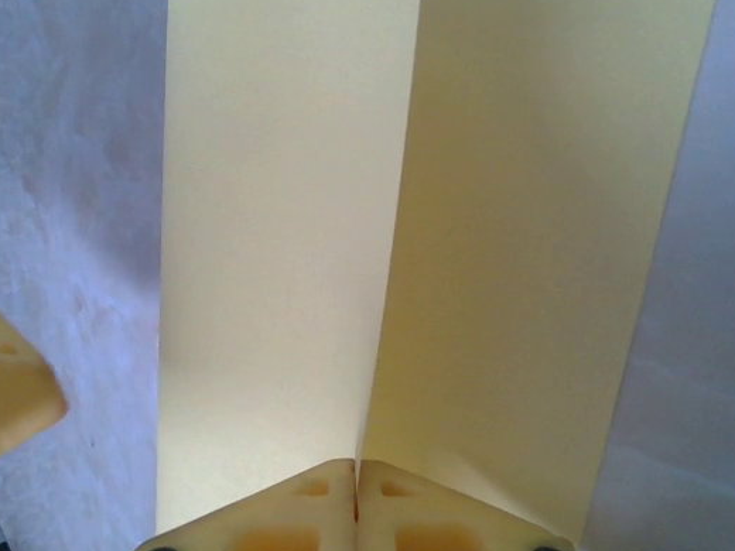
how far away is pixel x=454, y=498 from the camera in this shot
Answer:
76 mm.
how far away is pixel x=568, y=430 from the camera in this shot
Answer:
88 mm.
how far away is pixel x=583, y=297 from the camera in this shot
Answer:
85 mm.
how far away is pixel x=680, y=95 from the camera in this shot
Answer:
73 mm.
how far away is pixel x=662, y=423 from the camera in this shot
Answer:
78 mm.
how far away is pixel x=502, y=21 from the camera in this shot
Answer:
90 mm.
